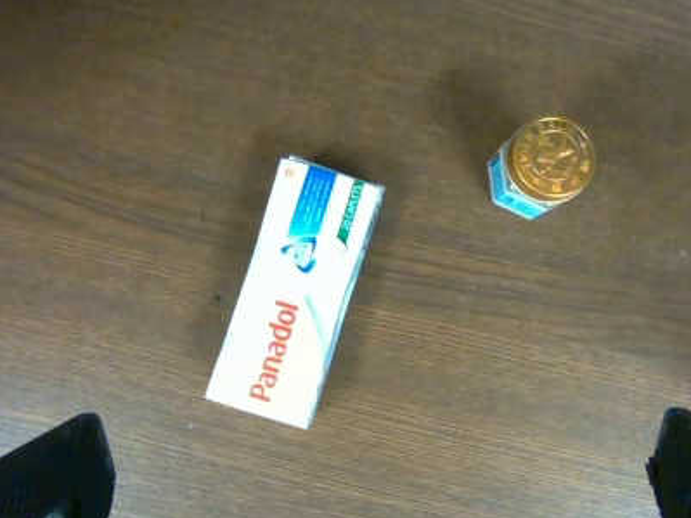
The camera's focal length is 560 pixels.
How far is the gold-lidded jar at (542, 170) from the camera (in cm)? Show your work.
Physical span ≈ 3.8 cm
Edges: (521, 129), (559, 203)
Apparent span = √((559 - 521)² + (203 - 129)²) = 83 px
Depth = focal length × physical span / apparent span = 560 × 3.8 / 83 = 25.6 cm
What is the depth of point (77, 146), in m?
0.299
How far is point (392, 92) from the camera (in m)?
0.309
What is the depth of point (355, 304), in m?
0.295
